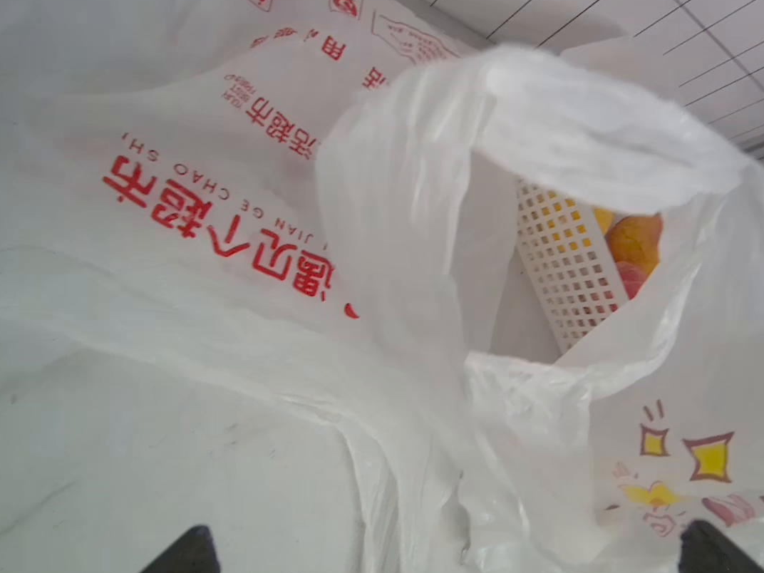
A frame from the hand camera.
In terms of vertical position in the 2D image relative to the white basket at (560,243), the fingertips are further down.
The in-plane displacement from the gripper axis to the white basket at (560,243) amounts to 4.1 in to the right and 2.6 in down.
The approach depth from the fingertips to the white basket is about 11.3 in.
